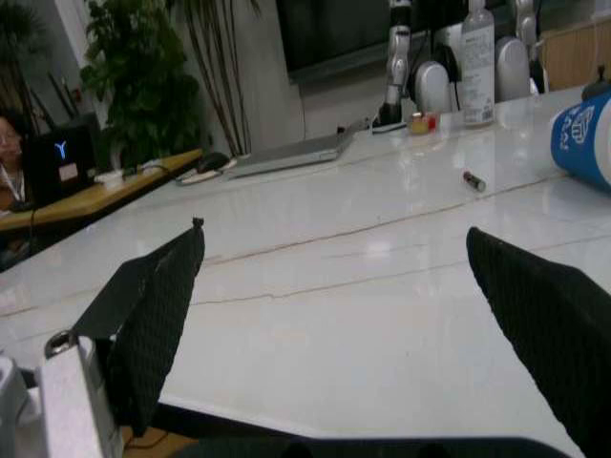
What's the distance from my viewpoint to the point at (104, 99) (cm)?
Around 263 cm

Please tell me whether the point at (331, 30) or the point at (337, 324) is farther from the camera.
The point at (331, 30)

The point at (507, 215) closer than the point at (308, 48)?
Yep

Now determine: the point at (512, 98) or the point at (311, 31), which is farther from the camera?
The point at (311, 31)

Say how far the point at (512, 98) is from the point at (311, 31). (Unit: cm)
Around 169 cm

